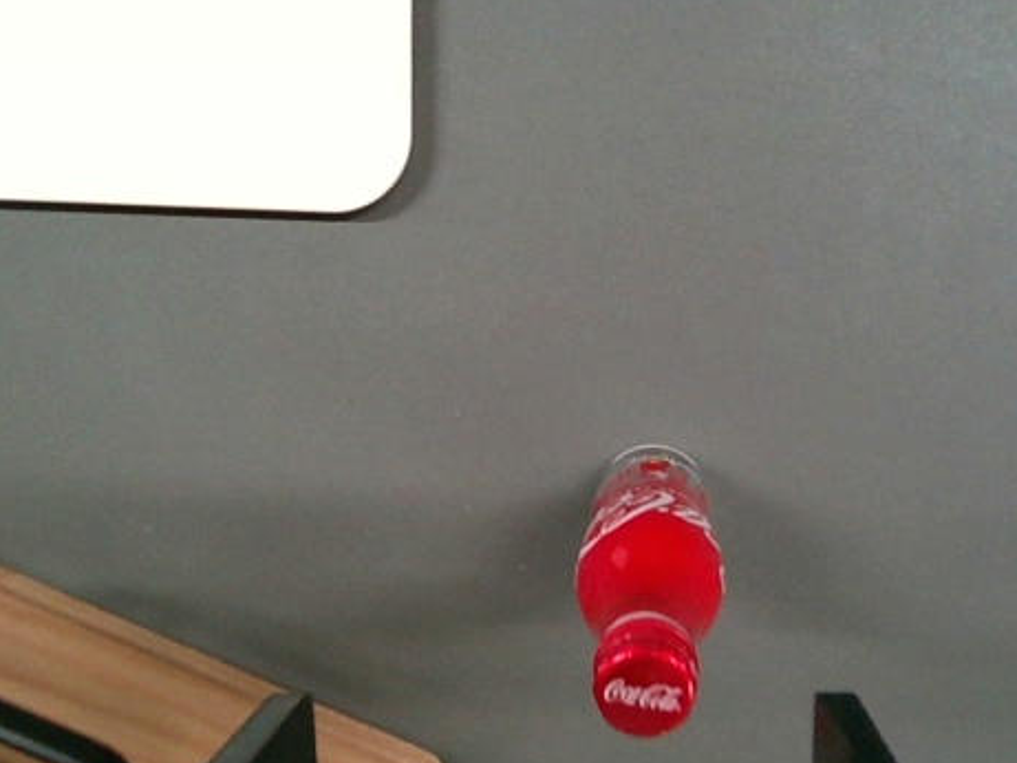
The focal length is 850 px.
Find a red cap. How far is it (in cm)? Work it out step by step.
Position in the image: (645, 664)
Edges: (646, 614), (646, 735)
Size in the image = 735 - 614 = 121 px
Actual size: about 3.1 cm
Depth = focal length * actual size / size in the image = 850 * 3.1 / 121 = 21.8 cm
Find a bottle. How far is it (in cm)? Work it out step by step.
Position in the image: (649, 581)
Edges: (576, 590), (722, 590)
Size in the image = 722 - 576 = 146 px
Actual size: about 4.7 cm
Depth = focal length * actual size / size in the image = 850 * 4.7 / 146 = 27.4 cm
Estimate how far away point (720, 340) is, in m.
0.388
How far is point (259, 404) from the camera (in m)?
0.399
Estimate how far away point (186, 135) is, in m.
0.376
